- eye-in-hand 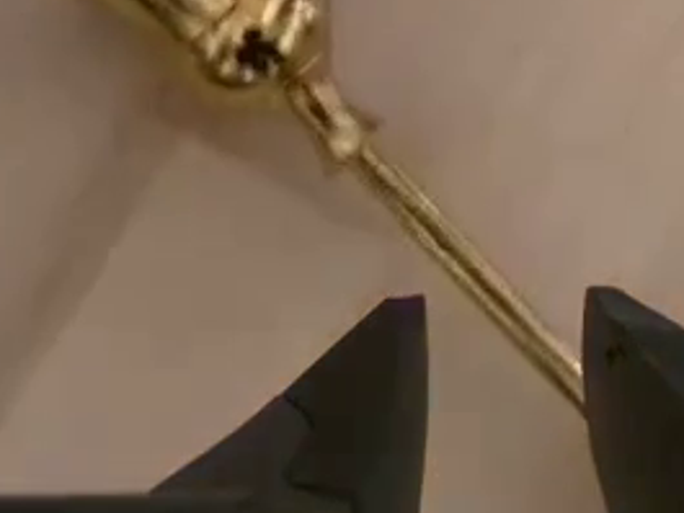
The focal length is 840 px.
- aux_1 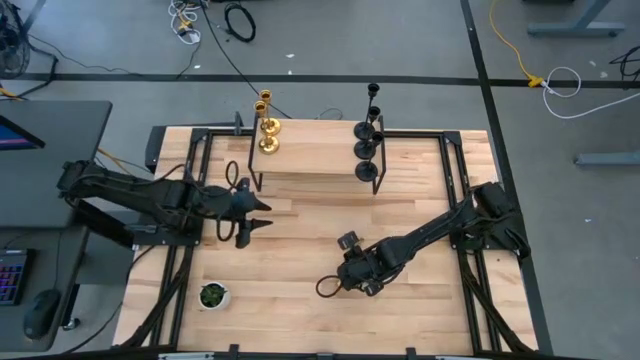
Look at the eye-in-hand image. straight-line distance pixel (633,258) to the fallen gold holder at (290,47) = 84 mm
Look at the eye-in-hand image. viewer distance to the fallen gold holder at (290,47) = 115 mm
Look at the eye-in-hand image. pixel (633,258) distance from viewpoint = 160 mm
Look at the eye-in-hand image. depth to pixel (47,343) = 139 mm
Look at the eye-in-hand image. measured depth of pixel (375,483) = 62 mm
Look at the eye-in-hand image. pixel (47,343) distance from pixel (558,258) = 90 mm
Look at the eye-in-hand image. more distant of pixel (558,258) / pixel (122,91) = Pixel (558,258)
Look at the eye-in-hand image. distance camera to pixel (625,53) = 151 mm
